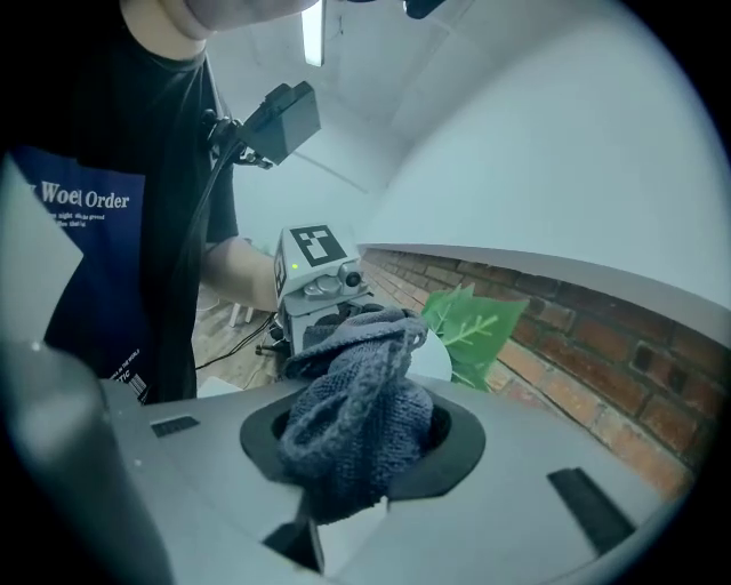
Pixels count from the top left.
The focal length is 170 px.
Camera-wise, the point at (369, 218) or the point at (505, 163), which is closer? the point at (505, 163)
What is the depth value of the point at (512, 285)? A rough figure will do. 15 inches
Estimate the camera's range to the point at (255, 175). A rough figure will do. 79 inches
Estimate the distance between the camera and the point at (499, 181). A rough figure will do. 15 inches
